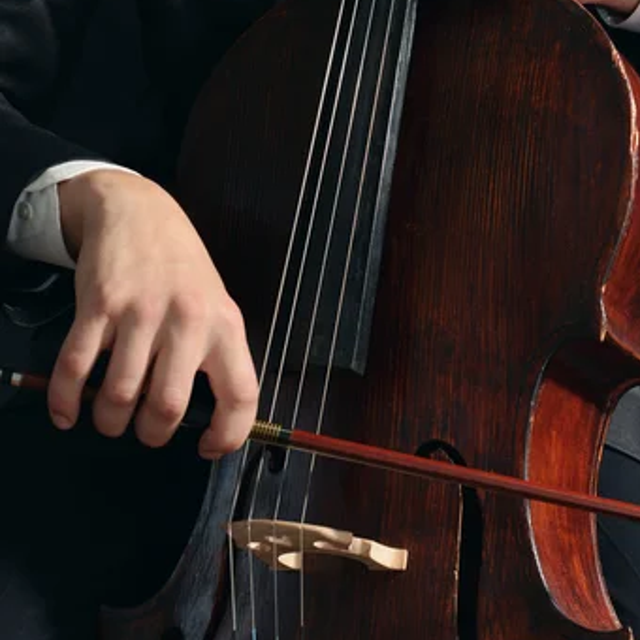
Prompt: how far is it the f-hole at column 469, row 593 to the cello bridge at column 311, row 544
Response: approximately 82 millimetres

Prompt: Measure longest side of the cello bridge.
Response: approximately 90 millimetres

